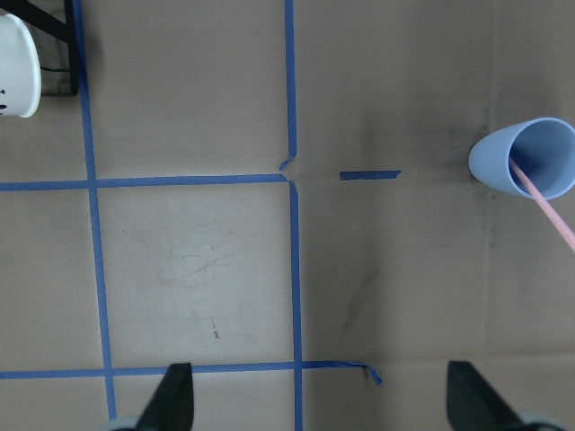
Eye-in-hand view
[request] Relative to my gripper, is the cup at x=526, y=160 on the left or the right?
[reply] right
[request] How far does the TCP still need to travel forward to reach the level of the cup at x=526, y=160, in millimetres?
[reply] roughly 322 millimetres
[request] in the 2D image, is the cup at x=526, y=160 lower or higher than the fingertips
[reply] higher
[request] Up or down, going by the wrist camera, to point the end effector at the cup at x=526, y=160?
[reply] up
